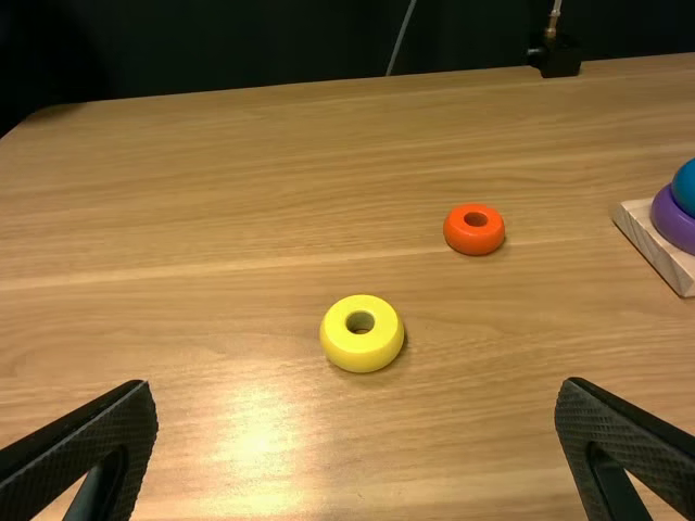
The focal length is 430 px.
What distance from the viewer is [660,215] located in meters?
0.277

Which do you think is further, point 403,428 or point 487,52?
point 487,52

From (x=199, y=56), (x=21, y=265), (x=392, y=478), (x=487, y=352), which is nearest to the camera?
(x=392, y=478)

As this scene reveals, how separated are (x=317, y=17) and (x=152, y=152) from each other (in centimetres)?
28.1

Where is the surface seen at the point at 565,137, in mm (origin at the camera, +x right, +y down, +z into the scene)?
(214, -121, 422)

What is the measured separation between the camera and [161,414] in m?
0.229

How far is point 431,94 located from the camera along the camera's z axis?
1.692 ft

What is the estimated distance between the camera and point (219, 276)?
305 millimetres

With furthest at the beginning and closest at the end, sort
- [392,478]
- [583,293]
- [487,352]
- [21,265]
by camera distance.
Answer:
[21,265]
[583,293]
[487,352]
[392,478]

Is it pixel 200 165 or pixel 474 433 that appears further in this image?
pixel 200 165

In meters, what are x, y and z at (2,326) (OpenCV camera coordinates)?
(-0.234, 0.045, 0.282)

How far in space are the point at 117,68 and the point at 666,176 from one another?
64.9 centimetres

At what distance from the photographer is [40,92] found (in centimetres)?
56.5

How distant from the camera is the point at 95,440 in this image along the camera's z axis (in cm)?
6.6

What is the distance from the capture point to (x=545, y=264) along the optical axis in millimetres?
294

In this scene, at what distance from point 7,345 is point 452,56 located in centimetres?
59.9

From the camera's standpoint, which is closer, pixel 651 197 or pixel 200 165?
pixel 651 197

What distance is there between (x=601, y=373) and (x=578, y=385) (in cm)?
18.5

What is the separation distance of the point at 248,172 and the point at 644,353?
344 millimetres

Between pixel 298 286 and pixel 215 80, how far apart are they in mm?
424

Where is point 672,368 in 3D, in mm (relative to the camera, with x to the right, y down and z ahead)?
(175, 60, 229)

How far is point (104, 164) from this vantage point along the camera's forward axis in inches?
17.28

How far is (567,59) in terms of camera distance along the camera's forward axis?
51.9 centimetres
